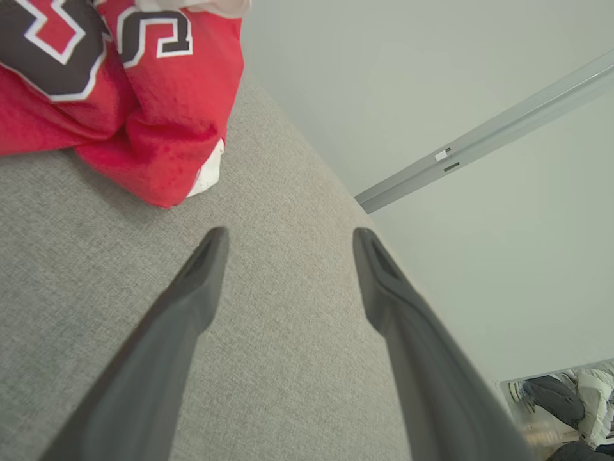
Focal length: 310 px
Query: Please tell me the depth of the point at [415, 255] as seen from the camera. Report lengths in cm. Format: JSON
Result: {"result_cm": 94.2}
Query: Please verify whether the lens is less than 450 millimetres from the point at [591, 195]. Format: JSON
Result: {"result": false}
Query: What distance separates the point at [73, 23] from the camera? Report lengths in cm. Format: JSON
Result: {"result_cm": 11.5}
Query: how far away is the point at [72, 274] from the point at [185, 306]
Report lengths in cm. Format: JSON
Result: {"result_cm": 10.2}
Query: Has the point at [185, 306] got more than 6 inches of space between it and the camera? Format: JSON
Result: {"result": false}
